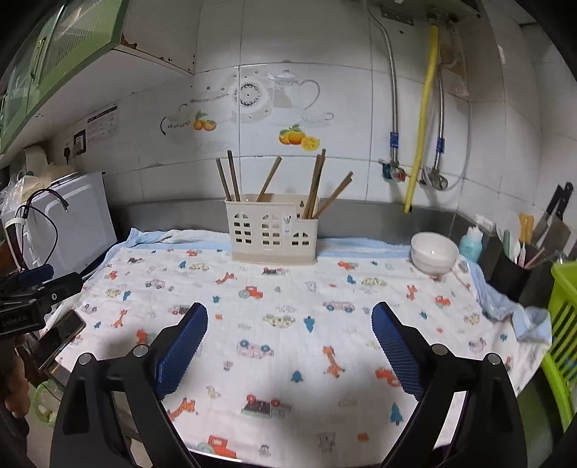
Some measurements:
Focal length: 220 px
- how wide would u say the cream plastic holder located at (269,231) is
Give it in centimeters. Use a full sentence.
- The estimated width of the cream plastic holder located at (269,231) is 18.8 centimeters.
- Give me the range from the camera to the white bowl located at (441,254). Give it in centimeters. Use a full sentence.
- Along the camera's viewing axis, the white bowl located at (441,254) is 45.9 centimeters out.
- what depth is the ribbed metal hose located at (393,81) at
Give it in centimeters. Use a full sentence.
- The estimated depth of the ribbed metal hose located at (393,81) from the camera is 37.1 centimeters.
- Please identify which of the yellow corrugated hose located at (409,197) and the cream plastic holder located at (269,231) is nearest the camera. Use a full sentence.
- Of the yellow corrugated hose located at (409,197) and the cream plastic holder located at (269,231), the lower depth value goes to the cream plastic holder.
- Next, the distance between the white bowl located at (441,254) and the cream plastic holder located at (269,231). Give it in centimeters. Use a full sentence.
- The direct distance between the white bowl located at (441,254) and the cream plastic holder located at (269,231) works out to 42.6 centimeters.
